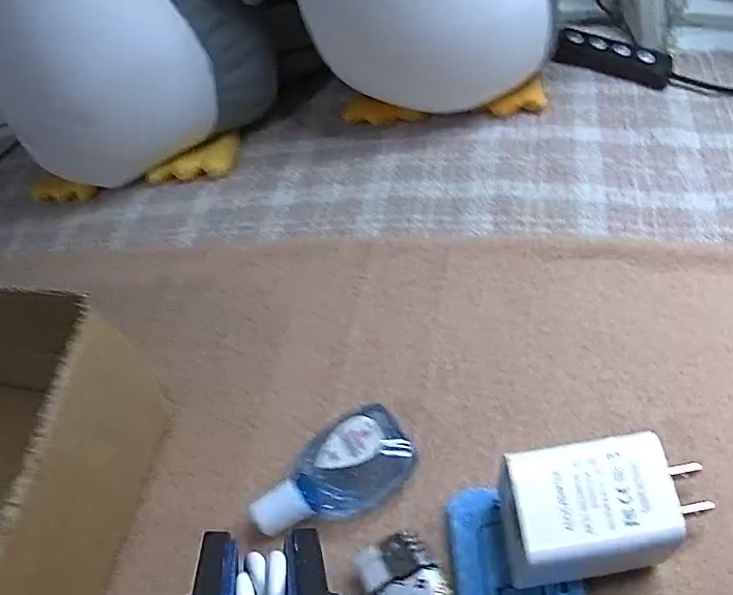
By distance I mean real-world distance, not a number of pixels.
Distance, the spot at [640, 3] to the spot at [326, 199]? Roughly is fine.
In the real scene, the spot at [640, 3] and the spot at [326, 199] are separated by 21 cm, point to point.

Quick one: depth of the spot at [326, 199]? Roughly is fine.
The spot at [326, 199] is at a depth of 30 cm.

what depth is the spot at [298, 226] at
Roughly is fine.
From the lens, the spot at [298, 226] is about 30 cm away.

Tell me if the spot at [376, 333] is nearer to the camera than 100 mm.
no

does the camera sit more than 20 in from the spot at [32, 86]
no

